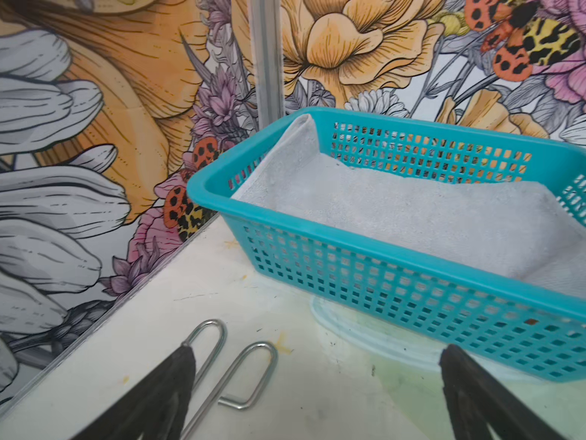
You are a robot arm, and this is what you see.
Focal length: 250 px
**Question:** How far should I advance the hand so its fingertips are level with the grey towel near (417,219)? Answer in cm.
**Answer:** 17.8

**Question:** Need the left-right offset of the grey towel wrt the fingertips. Answer in cm.
**Answer:** right: 10.8

**Question:** How far is it, along the gripper's heading, from the fingertips to the blue basket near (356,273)? Answer in cm.
**Answer:** 8.8

**Question:** Does the end effector need a leftward or rightward shift to align with the blue basket?
**Answer:** right

